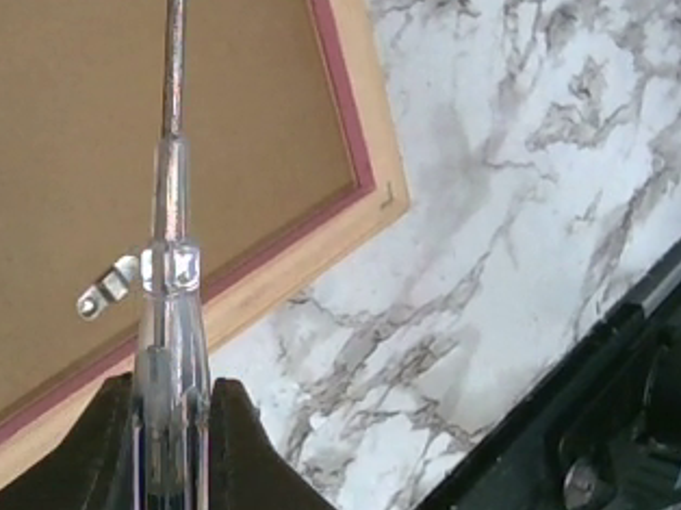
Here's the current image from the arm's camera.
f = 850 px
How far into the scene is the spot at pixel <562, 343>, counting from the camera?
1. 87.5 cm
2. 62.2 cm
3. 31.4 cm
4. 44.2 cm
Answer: 4.
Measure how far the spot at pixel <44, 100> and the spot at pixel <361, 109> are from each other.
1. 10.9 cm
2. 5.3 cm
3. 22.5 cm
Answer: 1.
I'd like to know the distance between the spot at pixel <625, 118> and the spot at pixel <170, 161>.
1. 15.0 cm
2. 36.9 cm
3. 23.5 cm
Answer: 2.
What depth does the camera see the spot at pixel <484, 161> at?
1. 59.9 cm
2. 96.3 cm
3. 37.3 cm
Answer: 3.
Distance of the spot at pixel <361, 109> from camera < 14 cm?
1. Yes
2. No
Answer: 2.
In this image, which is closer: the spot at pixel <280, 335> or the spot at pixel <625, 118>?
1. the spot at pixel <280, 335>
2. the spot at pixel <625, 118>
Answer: 1.
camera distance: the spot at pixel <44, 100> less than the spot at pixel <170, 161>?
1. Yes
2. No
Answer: 2.
